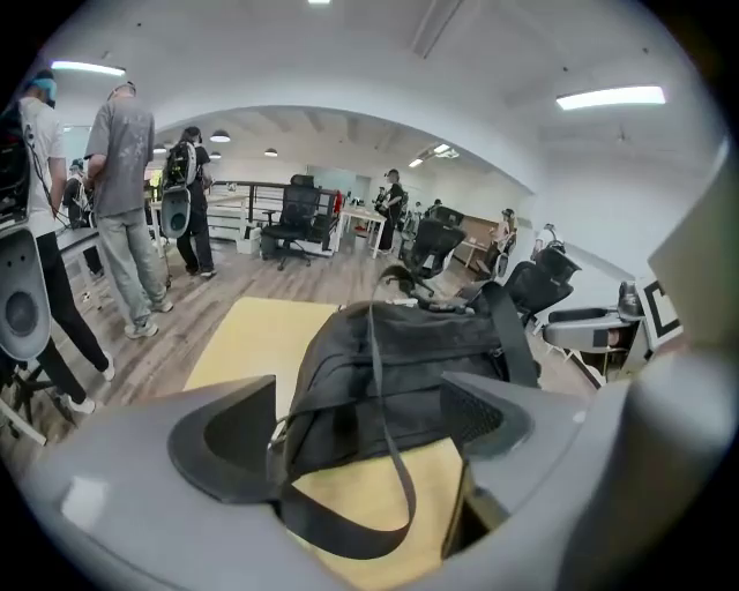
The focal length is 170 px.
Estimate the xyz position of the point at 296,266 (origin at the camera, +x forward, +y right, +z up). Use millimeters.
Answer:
(2204, -928, 368)

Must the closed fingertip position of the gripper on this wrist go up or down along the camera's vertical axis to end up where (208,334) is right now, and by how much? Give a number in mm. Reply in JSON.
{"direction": "down", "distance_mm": 240}

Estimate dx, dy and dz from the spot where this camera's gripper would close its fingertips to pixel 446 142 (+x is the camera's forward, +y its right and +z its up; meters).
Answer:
(1.812, 1.157, 2.258)

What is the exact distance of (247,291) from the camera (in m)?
1.52

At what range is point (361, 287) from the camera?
2.08 meters

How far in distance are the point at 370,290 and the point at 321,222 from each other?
4.462 feet

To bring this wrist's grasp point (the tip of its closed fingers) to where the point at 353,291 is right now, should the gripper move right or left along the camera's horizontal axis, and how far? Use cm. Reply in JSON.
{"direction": "left", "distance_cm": 14.8}

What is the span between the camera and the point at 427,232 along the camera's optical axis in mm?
1682

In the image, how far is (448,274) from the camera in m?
3.49

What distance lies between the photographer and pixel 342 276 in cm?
223.3

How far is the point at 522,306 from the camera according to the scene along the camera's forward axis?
1057 millimetres

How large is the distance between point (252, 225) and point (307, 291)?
1464 mm

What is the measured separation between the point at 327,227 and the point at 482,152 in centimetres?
269.2

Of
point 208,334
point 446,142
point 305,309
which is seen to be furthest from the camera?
point 446,142

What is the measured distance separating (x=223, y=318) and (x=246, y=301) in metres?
1.24

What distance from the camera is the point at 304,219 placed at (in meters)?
2.12

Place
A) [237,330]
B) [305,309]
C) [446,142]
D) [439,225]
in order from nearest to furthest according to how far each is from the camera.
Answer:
[237,330] < [305,309] < [439,225] < [446,142]

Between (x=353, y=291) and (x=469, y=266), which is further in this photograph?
(x=469, y=266)

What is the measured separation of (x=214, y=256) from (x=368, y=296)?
87.48 inches

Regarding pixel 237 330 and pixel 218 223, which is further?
pixel 218 223

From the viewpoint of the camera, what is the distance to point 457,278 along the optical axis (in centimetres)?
336.4

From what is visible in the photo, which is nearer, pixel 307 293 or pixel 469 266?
pixel 307 293

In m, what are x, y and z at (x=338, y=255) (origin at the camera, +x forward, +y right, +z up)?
(2.891, -0.461, 0.648)

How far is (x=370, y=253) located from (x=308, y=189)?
1715mm

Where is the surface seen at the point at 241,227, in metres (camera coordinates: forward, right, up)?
(2.075, -1.757, 0.934)

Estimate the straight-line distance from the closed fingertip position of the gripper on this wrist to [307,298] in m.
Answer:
1.65

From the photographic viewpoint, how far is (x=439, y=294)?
248.3 cm
